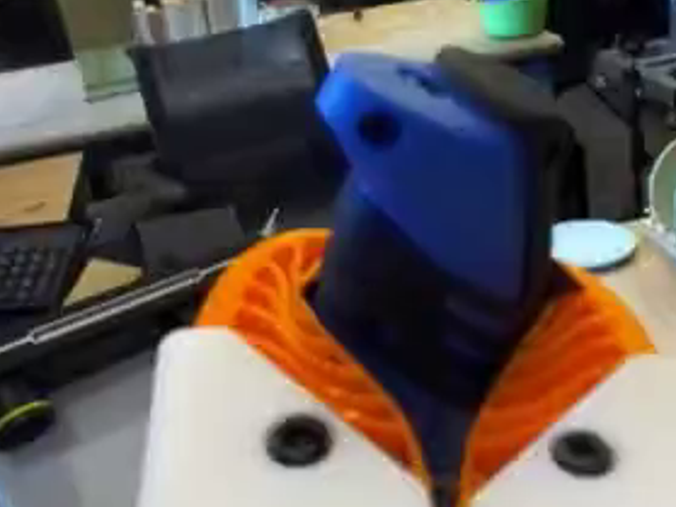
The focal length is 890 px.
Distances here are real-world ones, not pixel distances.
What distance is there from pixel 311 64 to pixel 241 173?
1.171 feet

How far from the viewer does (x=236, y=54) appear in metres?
2.205

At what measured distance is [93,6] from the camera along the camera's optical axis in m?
2.351

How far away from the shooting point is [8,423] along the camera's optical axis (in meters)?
0.281

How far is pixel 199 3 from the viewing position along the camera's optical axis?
229.3 centimetres

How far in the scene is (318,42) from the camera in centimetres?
229.3

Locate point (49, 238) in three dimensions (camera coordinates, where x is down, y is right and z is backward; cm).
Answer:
(-1.9, -34.5, -111.6)

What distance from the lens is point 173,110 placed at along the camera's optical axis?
2127 millimetres

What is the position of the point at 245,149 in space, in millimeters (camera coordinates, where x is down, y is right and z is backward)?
(-254, -219, -2171)

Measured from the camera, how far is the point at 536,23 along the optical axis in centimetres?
225.3

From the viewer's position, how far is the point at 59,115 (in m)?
2.354

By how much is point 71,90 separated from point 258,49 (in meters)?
0.641

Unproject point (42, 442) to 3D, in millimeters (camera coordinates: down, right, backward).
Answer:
(59, -92, -294)

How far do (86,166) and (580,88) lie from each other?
276.9 cm

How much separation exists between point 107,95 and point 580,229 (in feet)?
5.810

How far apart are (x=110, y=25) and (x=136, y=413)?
223.8 centimetres

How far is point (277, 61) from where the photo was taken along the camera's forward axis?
2243 millimetres
